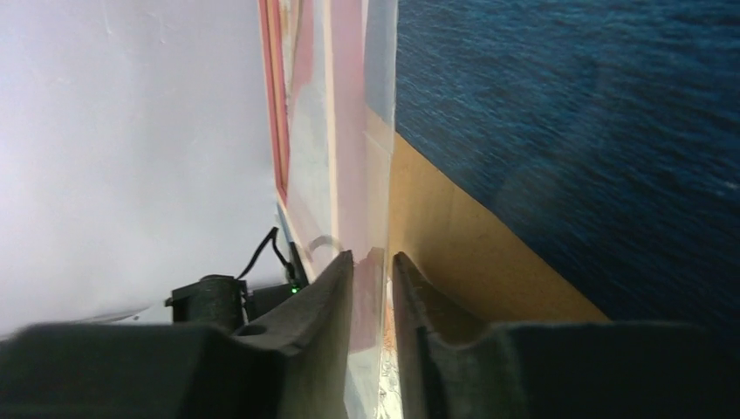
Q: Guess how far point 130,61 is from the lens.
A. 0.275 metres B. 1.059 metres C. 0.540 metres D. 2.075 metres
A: C. 0.540 metres
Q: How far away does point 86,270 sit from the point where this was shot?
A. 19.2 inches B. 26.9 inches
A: B. 26.9 inches
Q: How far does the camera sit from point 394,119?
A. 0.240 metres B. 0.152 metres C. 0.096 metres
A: B. 0.152 metres
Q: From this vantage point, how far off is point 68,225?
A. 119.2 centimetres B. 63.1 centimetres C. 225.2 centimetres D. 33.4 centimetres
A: B. 63.1 centimetres
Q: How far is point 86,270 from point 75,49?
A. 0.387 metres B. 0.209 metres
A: A. 0.387 metres
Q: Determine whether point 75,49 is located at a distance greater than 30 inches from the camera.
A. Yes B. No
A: B. No
